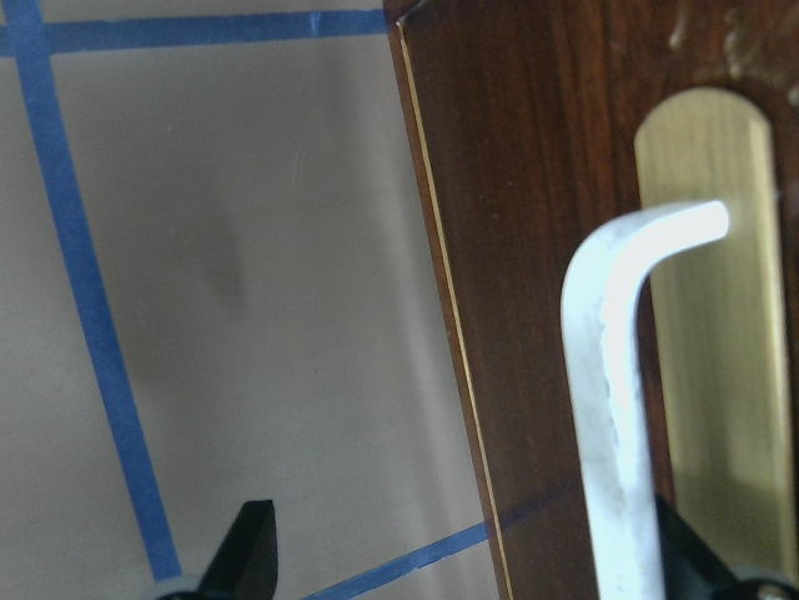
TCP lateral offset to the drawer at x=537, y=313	3 centimeters to the right
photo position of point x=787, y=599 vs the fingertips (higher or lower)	lower
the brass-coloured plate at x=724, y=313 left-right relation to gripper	right
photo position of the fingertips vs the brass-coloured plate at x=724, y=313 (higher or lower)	lower
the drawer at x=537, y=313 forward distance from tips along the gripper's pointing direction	4 centimeters
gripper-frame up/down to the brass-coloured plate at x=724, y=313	6 centimeters up
